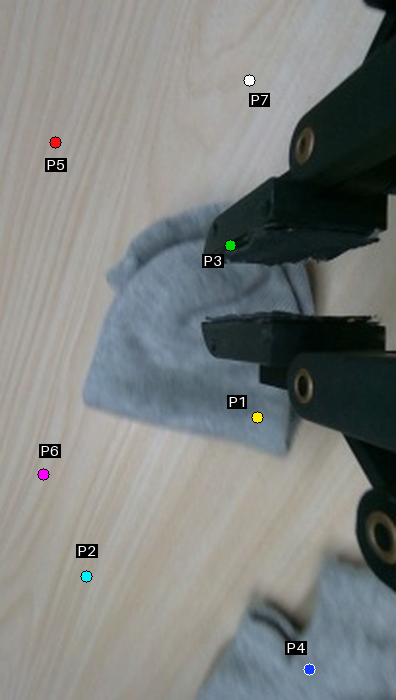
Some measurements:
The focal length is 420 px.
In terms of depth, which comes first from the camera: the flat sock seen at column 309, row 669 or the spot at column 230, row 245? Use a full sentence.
Between the flat sock seen at column 309, row 669 and the spot at column 230, row 245, the one more in the foreground is the spot at column 230, row 245.
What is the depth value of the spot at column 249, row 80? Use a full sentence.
Measured from the camera, the spot at column 249, row 80 is 5.7 inches away.
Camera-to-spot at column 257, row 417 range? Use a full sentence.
In camera coordinates, the spot at column 257, row 417 has a depth of 5.3 inches.
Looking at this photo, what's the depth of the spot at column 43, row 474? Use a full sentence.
Relative to the camera, the spot at column 43, row 474 sits at a depth of 9.2 inches.
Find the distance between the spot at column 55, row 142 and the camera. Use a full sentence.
From the look of it, the spot at column 55, row 142 is 7.8 inches from the camera.
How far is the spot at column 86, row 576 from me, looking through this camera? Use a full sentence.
Looking through the camera, the spot at column 86, row 576 is about 8.9 inches away.
